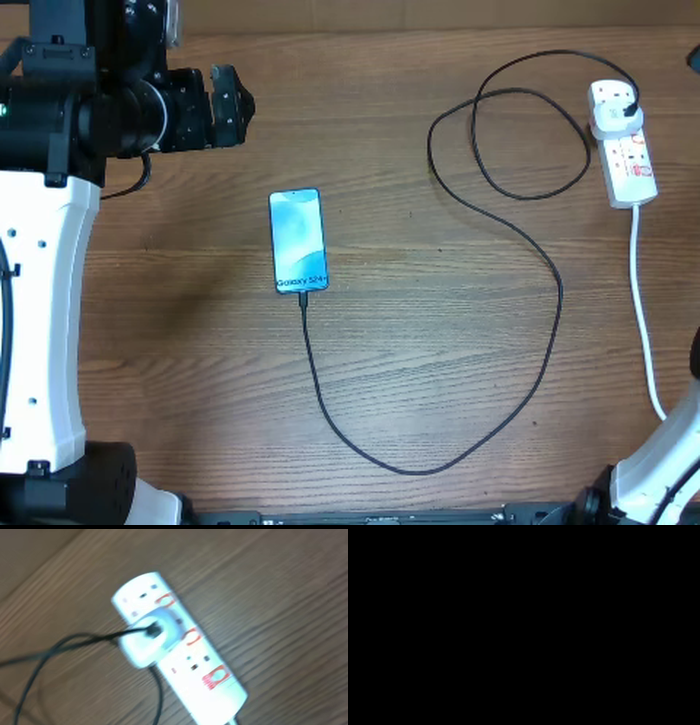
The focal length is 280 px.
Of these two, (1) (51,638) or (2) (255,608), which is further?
(1) (51,638)

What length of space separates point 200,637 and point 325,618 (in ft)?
0.468

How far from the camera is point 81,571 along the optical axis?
41.0 cm

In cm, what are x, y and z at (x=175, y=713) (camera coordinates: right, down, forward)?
(0.1, 11.0, 35.3)

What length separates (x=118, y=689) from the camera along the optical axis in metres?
0.375

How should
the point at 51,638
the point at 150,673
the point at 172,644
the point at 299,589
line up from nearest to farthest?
1. the point at 172,644
2. the point at 299,589
3. the point at 150,673
4. the point at 51,638

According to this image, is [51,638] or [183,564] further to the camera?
[51,638]

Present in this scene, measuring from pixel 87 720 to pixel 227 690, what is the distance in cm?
20.1

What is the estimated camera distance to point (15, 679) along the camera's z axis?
16.40 inches

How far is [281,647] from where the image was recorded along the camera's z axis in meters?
0.335

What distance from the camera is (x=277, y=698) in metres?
0.328

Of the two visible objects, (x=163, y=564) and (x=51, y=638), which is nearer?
(x=163, y=564)

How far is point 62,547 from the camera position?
42.4cm

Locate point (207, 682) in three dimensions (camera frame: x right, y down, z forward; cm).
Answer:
(3.8, 6.4, 32.3)

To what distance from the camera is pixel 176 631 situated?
0.310 meters

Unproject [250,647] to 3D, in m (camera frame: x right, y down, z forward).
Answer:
(0.092, 0.025, 0.343)

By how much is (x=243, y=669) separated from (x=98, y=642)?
0.648 ft

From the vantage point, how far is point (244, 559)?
358mm

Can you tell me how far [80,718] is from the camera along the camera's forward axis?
38.3 cm

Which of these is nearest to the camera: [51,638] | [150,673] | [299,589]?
[299,589]

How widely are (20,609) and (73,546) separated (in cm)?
13.0

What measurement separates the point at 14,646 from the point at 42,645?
0.054 meters

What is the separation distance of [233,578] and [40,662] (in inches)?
11.82
